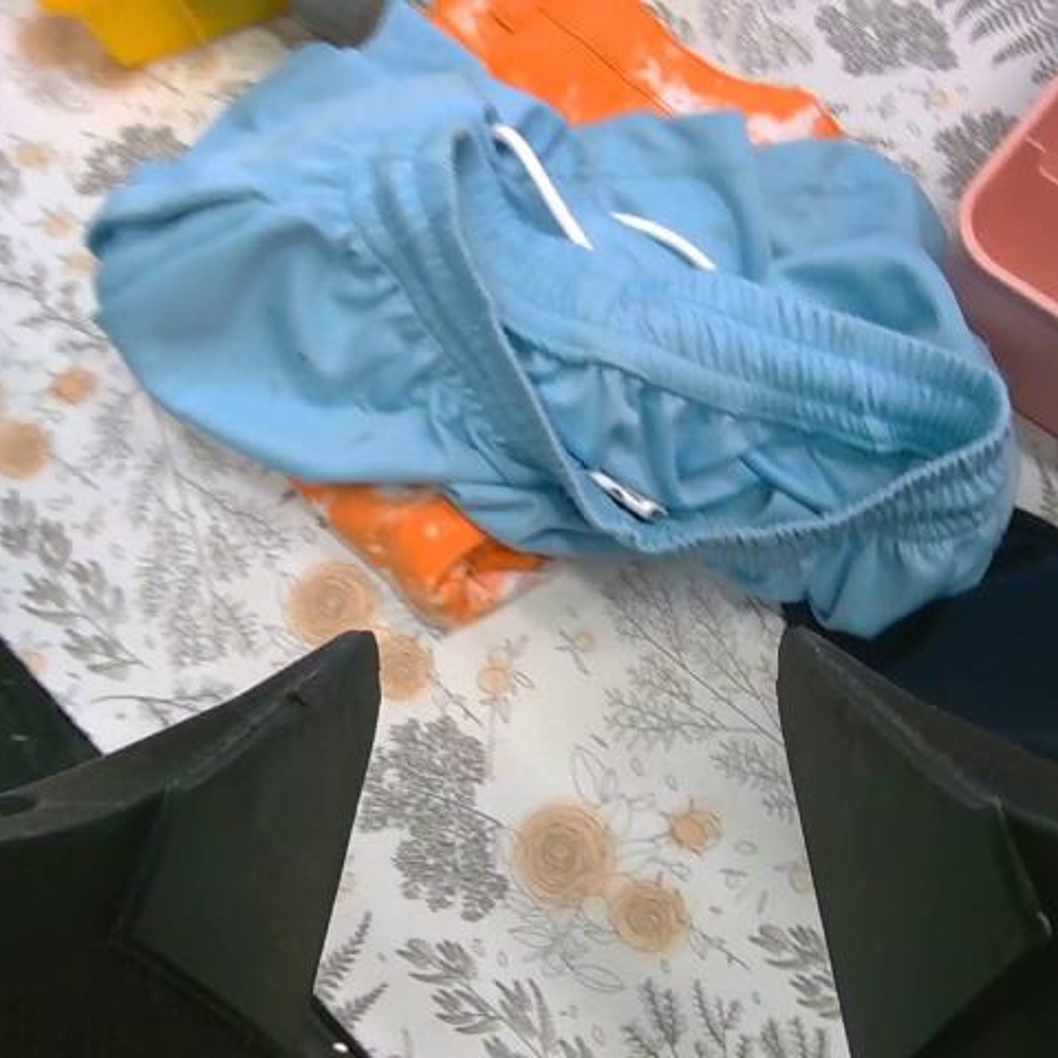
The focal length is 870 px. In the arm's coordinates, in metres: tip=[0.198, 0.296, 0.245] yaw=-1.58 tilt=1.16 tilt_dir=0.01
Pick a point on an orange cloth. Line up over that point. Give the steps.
Orange cloth: pixel (591, 56)
Spot straight below the gripper: (613, 733)
Gap right in the image ≈ -0.006 m
Gap up in the image ≈ 0.310 m
Image right, in the arm's axes = (cos(yaw), sin(yaw)) = (cos(-1.58), sin(-1.58)) = (-0.009, -1.000)
Image up, in the arm's axes = (-sin(yaw), cos(yaw)) = (1.000, -0.009)
Move = gap right × image right + gap up × image up = -0.006 × (-0.009, -1.000) + 0.310 × (1.000, -0.009) = (0.310, 0.003) m
Goal = tip + move = (0.198, 0.296) + (0.310, 0.003) = (0.508, 0.299) m
Length of the move = √(0.310² + 0.003²) = 0.310 m
Lined up to begin with (within 0.02 m)? 0.310 ≥ 0.02, so no
